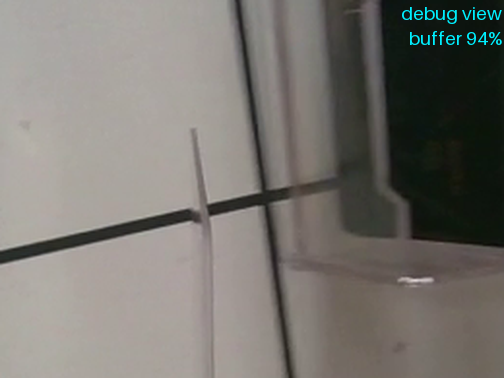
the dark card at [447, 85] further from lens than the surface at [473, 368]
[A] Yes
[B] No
[B]
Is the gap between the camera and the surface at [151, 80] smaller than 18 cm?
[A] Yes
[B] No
[B]
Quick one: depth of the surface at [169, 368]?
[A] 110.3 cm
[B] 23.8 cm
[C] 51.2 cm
[B]
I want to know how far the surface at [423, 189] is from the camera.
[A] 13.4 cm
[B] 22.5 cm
[B]
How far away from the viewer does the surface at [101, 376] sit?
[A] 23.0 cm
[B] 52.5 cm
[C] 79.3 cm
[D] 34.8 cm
[A]
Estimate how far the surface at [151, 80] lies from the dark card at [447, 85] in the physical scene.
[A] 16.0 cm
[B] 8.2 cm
[B]
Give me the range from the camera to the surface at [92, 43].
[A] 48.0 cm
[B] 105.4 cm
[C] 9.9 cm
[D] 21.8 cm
[D]
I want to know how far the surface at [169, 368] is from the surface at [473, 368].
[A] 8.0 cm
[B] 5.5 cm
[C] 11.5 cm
[C]
